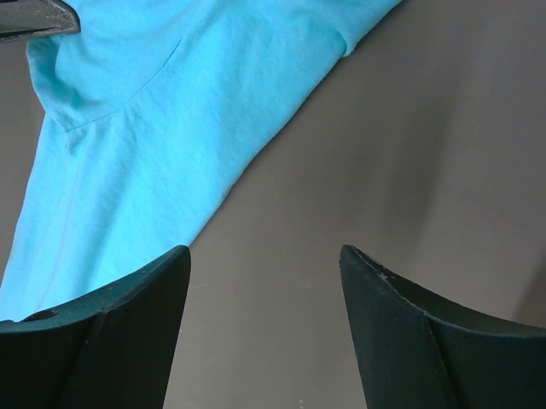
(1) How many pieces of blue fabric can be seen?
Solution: There is one piece of blue fabric.
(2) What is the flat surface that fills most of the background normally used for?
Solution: Putting things on
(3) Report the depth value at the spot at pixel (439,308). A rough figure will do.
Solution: It's about 0.08 m away.
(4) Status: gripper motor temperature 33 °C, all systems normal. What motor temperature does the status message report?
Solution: The gripper motor temperature is 33 °C.
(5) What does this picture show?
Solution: A light blue piece of cloth, possibly a garment, lies on a plain grey-brown surface, with black gripper fingers at the bottom and another dark object at the top left.
